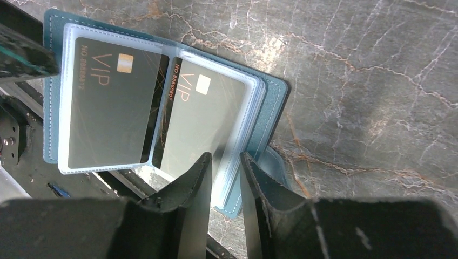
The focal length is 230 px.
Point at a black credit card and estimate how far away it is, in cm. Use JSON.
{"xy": [120, 72], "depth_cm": 13.7}
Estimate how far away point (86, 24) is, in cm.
12.1
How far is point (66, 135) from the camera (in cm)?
13.2
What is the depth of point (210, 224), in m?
0.187
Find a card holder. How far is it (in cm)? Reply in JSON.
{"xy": [58, 18], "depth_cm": 11.8}
